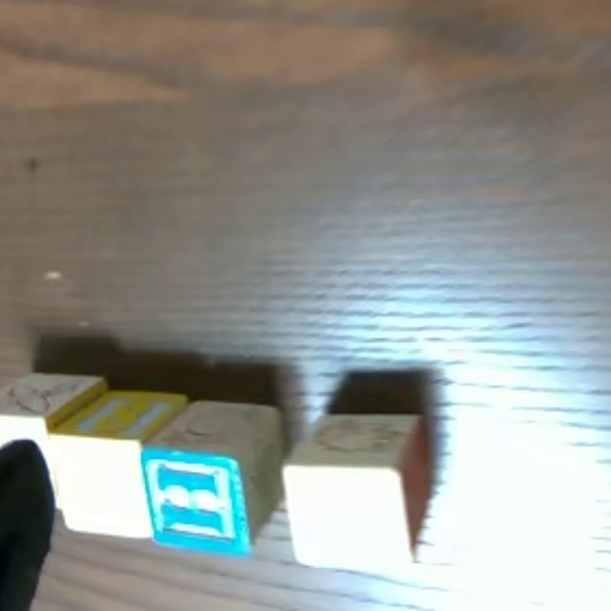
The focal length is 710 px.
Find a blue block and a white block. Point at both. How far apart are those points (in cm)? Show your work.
Blue block: pixel (198, 503), depth ≈ 19.1 cm
White block: pixel (356, 473), depth ≈ 17.7 cm
Offset across the image ≈ 4.5 cm
Depth offset = 19.1 − 17.7 = 1.4 cm
Distance = √(offset across the image² + depth offset²) = √(4.5² + 1.4²) = 4.7 cm
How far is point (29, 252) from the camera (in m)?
0.224
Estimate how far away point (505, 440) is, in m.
0.196
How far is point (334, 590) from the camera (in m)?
0.222
